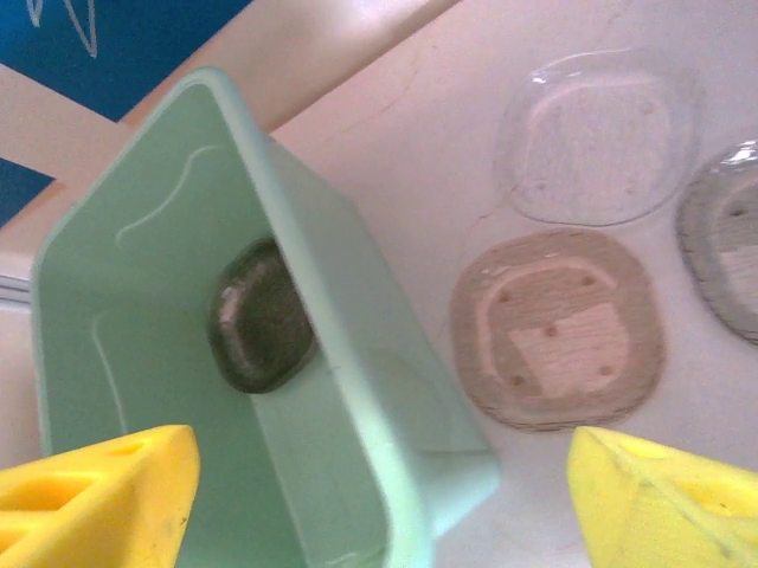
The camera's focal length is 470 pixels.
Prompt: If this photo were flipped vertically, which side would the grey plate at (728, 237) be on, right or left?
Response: Right.

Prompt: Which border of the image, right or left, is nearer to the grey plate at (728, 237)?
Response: Right.

